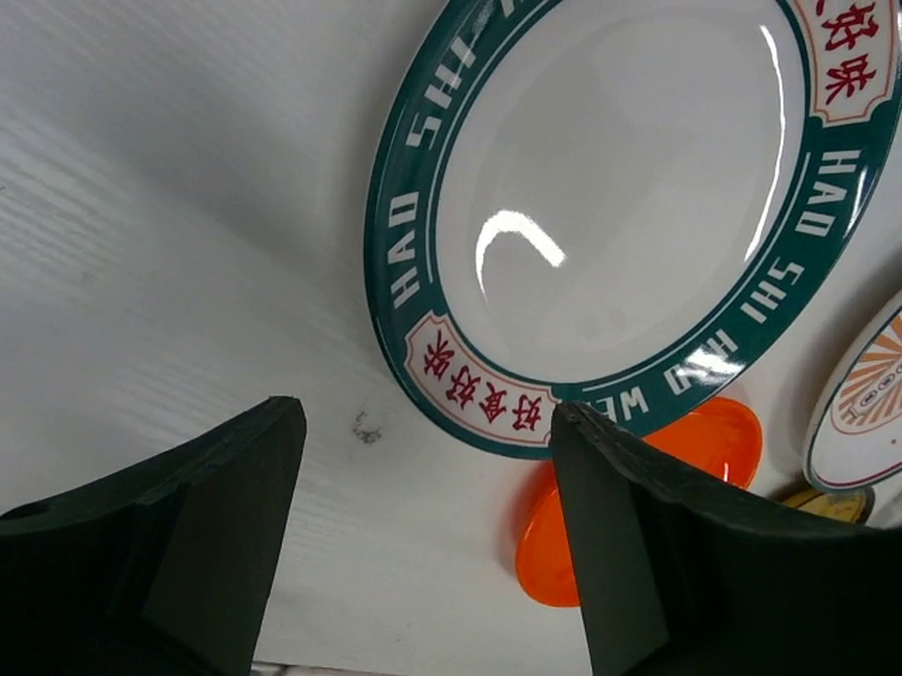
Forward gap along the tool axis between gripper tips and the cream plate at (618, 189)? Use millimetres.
82 mm
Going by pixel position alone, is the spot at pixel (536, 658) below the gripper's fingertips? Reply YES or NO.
YES
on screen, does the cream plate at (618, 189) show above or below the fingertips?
above
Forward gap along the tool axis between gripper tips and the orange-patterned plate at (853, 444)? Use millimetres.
102 mm
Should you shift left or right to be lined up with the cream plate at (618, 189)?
right
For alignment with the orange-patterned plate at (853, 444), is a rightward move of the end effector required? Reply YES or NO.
YES
